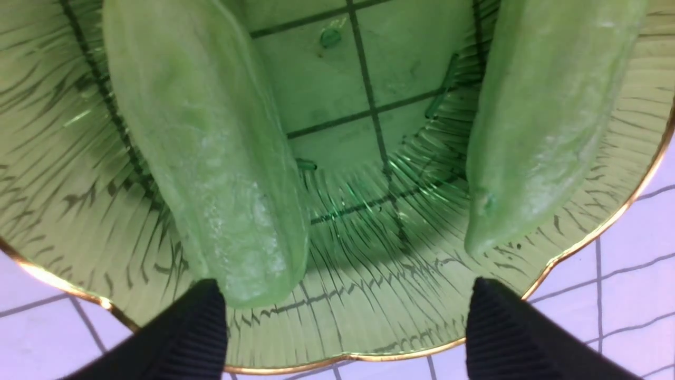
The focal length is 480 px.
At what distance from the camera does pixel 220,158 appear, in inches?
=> About 5.6in from the camera.
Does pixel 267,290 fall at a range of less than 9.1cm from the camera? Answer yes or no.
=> No.
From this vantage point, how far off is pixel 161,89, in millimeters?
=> I'd say 136mm.
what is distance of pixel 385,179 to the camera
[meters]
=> 0.206m.
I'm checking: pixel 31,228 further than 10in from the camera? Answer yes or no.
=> No.
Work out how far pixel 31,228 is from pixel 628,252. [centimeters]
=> approx 26.5cm
